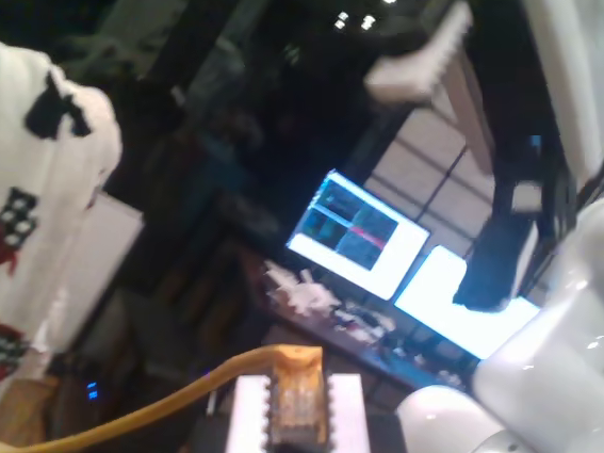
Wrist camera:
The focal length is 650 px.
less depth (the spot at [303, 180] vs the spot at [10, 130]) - the spot at [10, 130]
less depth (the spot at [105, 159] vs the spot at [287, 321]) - the spot at [105, 159]
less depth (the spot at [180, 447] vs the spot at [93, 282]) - the spot at [180, 447]
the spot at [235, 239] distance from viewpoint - 8 feet
